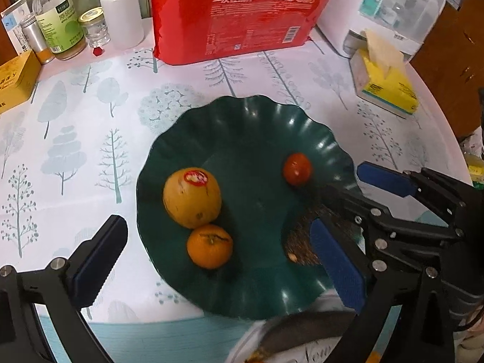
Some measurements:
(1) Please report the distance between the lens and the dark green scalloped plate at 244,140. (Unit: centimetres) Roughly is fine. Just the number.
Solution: 25
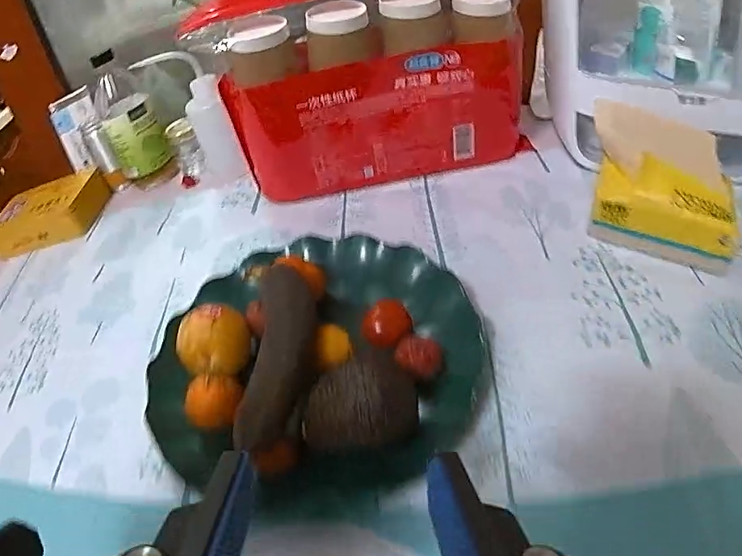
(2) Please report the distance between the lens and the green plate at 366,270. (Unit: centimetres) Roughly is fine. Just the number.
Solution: 39
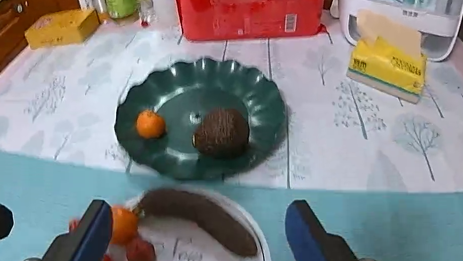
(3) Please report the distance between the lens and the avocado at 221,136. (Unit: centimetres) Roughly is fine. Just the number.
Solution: 36
